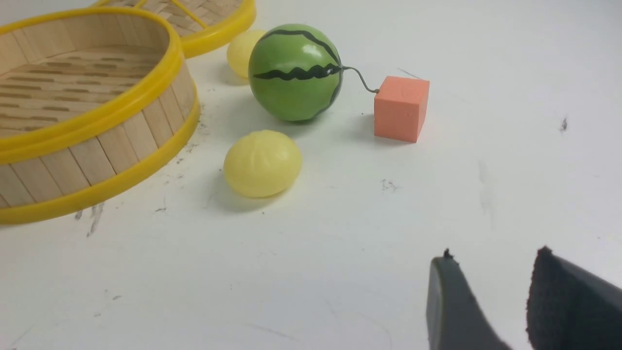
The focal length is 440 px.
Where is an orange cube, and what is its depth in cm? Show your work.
Location: (401, 109)
Opposite edges: (395, 139), (404, 77)
Apparent size = √((404 − 395)² + (139 − 77)²) = 63 px
Physical size ≈ 5.0 cm
Distance from the camera = focal length × physical size / apparent size = 440 × 5.0 / 63 = 34.9 cm
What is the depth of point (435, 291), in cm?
9.7
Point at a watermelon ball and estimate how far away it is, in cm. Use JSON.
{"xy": [296, 73], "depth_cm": 33.2}
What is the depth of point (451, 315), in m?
0.088
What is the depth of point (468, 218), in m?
0.290
